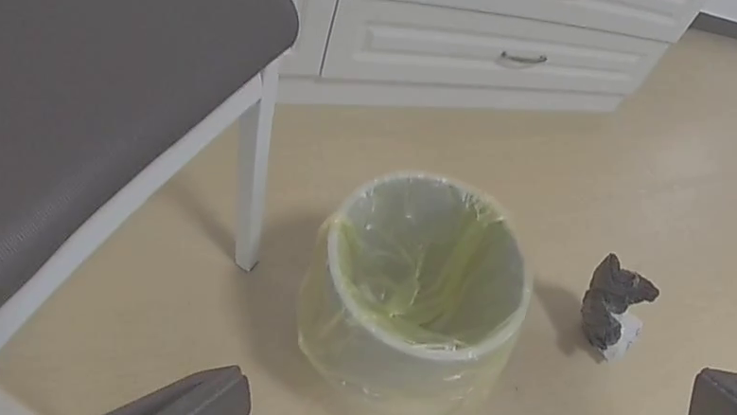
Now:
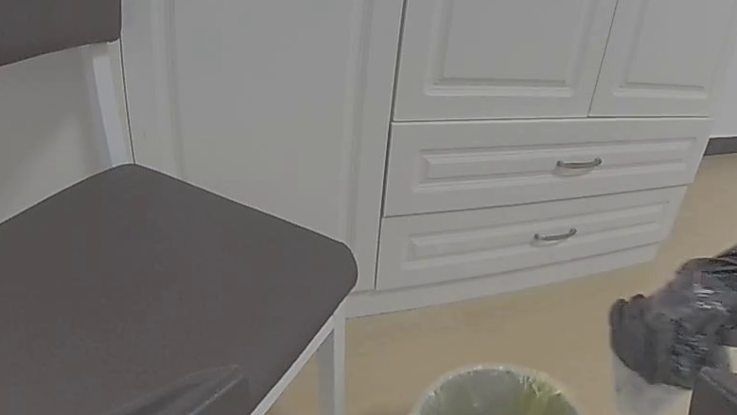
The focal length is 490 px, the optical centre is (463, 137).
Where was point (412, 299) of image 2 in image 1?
[358, 95]
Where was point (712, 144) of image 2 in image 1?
[701, 18]
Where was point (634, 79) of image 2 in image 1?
out of view
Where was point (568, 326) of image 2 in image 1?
[515, 156]
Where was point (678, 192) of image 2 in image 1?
[659, 49]
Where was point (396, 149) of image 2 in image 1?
out of view
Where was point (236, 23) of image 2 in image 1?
out of view
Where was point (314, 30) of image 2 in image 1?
out of view
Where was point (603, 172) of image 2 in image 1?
[590, 3]
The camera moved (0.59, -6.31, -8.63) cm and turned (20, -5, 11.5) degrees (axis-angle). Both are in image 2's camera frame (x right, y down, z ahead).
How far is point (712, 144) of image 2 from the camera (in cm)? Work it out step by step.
In image 1: (701, 18)
Lens distortion: too large to triangulate
Estimated depth: about 209.3 cm
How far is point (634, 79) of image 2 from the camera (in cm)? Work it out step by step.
In image 1: out of view, so can't triangulate
Estimated depth: about 96.0 cm
